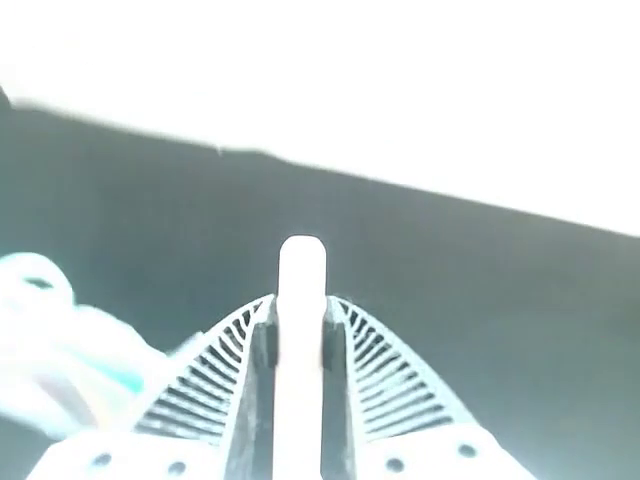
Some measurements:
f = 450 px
What is the distance between the camera and the surface at (45, 72)?
a: 1307 mm
b: 821 mm
c: 515 mm

c

How far back from the lens is the surface at (59, 127)?
a: 577 mm
b: 2786 mm
c: 1268 mm

a

So how far away from us is the surface at (132, 325) in this picture?
a: 896 mm
b: 408 mm
c: 186 mm

b

What distance is there between the surface at (448, 213) and the surface at (456, 337)?
a: 128 mm
b: 186 mm

a

What's the distance to the surface at (220, 311) from the camera position?
a: 406 mm
b: 705 mm

a

I want the one farther from the camera, the surface at (92, 275) or the surface at (456, 337).
a: the surface at (92, 275)
b: the surface at (456, 337)

a

Estimate, in the real 3D scene, the distance from the surface at (92, 275) to the surface at (220, 311).
a: 144 mm
b: 88 mm

a

